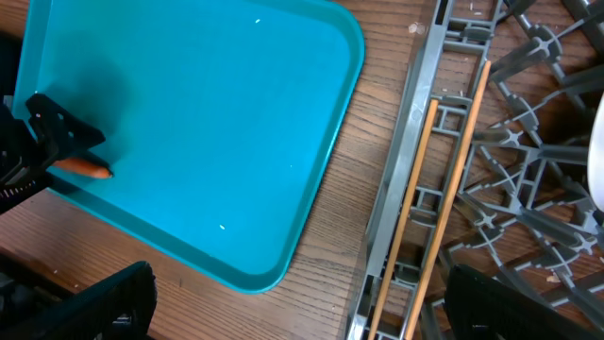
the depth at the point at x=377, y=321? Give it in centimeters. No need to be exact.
27
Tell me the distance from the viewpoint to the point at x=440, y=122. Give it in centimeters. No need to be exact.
26
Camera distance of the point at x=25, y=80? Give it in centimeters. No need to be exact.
39
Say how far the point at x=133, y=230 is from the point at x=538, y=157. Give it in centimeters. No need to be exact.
42
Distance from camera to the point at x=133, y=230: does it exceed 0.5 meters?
No
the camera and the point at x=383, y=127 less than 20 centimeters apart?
No
